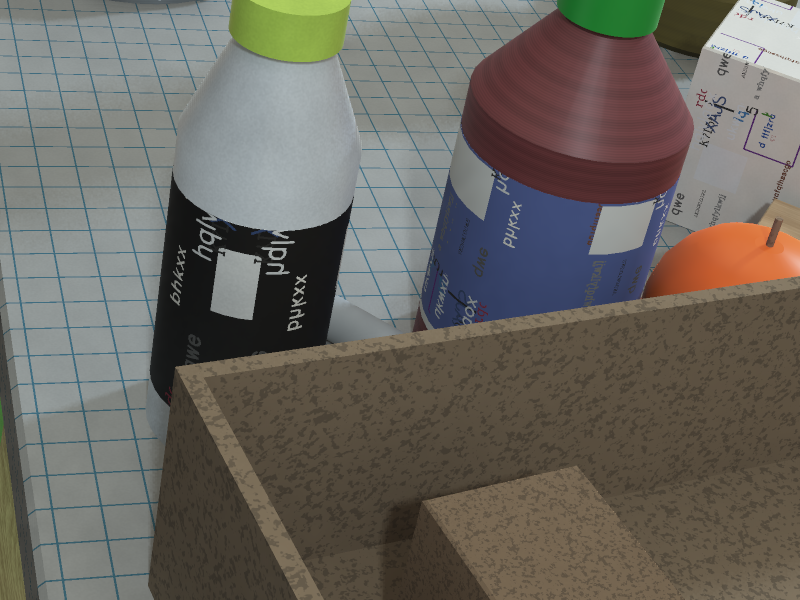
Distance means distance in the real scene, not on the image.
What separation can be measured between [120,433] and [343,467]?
0.08 meters

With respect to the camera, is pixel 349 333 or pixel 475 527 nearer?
pixel 475 527

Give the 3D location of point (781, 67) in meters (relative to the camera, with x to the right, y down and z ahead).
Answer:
(0.138, -0.084, 0.591)

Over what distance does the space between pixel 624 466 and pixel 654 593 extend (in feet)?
0.35

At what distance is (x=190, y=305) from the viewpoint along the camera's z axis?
0.45 metres

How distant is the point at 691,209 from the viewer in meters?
0.63

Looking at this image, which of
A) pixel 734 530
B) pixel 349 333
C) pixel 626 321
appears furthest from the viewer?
pixel 349 333

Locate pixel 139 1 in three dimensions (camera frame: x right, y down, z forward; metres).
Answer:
(-0.111, -0.128, 0.701)

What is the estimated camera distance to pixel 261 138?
1.370 ft

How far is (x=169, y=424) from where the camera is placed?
402 mm

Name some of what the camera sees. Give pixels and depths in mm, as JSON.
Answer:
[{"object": "bottle", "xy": [257, 195], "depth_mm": 422}]

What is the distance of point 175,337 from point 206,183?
54mm

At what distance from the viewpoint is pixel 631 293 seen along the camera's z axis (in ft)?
1.66

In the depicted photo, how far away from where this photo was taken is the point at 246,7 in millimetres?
407

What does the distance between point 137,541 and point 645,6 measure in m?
0.20

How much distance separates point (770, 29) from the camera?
61.6cm

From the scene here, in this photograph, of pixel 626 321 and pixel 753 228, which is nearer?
pixel 626 321

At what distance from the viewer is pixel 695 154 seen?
61.6cm
